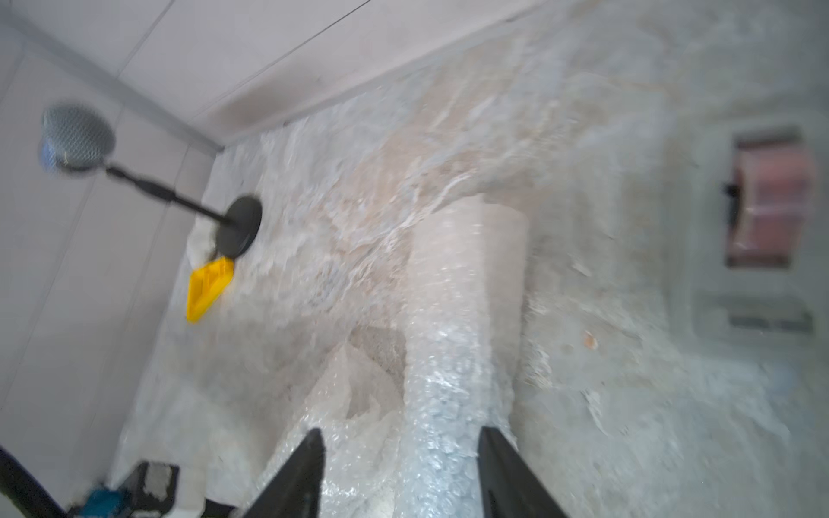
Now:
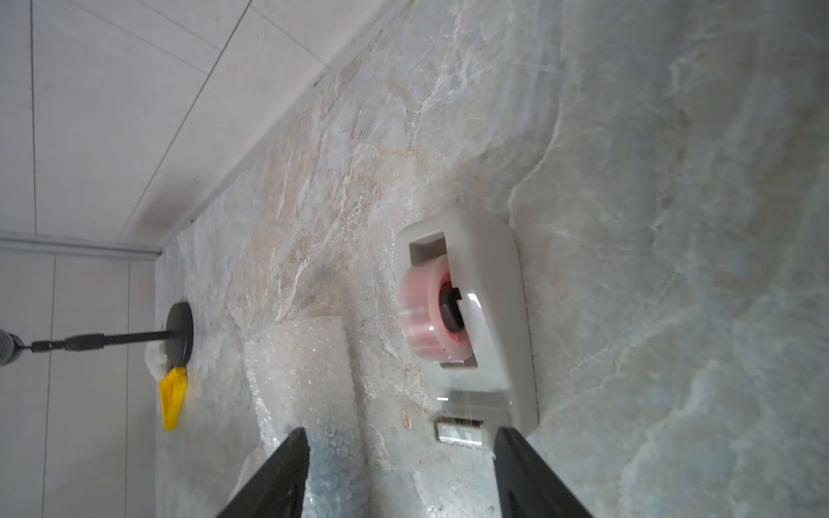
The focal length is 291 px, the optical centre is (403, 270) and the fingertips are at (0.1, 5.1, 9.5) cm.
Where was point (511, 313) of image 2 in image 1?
out of view
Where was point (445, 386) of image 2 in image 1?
[708, 292]
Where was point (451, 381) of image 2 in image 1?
[725, 286]
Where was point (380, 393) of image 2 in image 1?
[554, 310]
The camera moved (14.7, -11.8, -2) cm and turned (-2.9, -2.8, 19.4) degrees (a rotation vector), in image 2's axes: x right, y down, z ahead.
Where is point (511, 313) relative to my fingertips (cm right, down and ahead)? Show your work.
Match in image 1: out of view, so can't triangulate
Depth by eye ≈ 15.3 cm
Right of the camera ≈ 5.7 cm
Down from the camera ≈ 2.1 cm
Offset = (right, down, depth) - fingertips = (5.7, 2.1, 15.3) - (0.1, 5.1, 9.5) = (5.6, -3.0, 5.8) cm
Is that point where the fingertips would close? no
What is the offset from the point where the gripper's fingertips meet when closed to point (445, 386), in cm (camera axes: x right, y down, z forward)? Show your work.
Match in image 1: (708, 292)
Lens distortion: small
Without the rotation = (708, 292) rotated by (2.9, 2.8, -19.4) degrees = (728, 167)
Disparity in x = 728 - 445 = 283 px
Pixels from centre = 728 - 403 = 325 px
Depth = (focal length × move right - pixels from centre × move ahead) / disparity = (291 × 14.7 - 325 × (-2)) / 283 = (4277.7 - (-650)) / 283 = 4927.7 / 283 = 17.4 cm
Right of the camera ≈ 2.6 cm
Down from the camera ≈ 6.4 cm
Offset = (right, down, depth) - fingertips = (2.6, 6.4, 17.4) - (0.1, 5.1, 9.5) = (2.5, 1.3, 7.9) cm
Is that point where the fingertips would close? no
